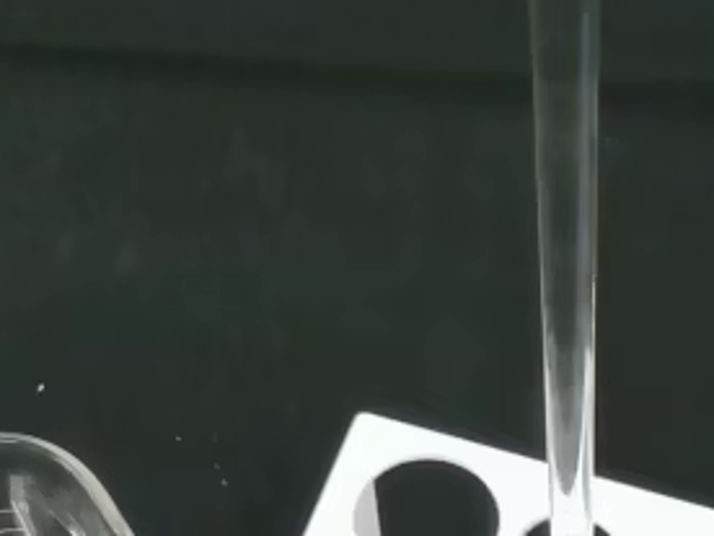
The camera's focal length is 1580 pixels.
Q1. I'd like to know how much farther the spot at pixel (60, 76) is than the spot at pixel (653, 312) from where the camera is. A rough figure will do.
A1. 8 centimetres

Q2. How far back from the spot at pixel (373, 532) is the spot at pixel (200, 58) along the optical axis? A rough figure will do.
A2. 22 centimetres

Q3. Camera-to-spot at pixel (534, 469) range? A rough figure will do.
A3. 34 centimetres

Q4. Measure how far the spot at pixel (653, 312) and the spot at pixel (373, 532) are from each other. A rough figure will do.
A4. 16 centimetres

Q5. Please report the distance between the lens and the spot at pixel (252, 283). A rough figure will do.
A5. 49 centimetres

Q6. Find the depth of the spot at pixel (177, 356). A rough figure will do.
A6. 48 centimetres

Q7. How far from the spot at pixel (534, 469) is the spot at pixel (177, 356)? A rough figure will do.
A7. 17 centimetres

